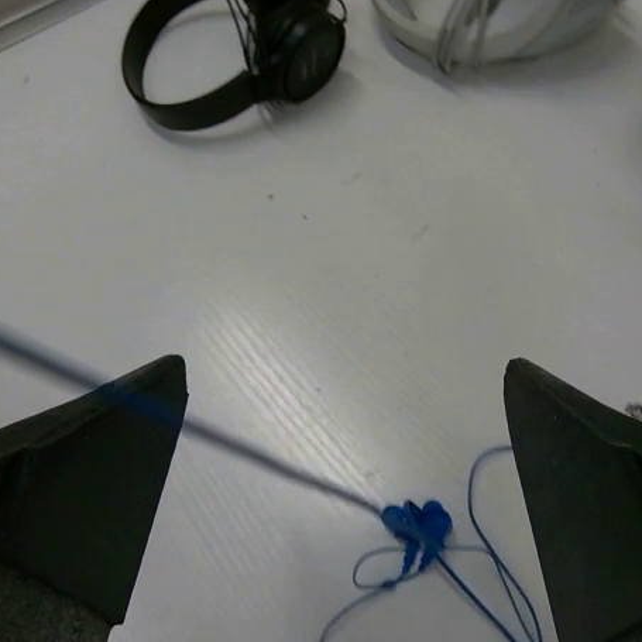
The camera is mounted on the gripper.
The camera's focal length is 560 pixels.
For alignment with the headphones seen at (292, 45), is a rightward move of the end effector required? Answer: no
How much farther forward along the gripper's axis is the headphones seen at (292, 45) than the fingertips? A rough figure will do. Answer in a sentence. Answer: That'd be 282 millimetres.
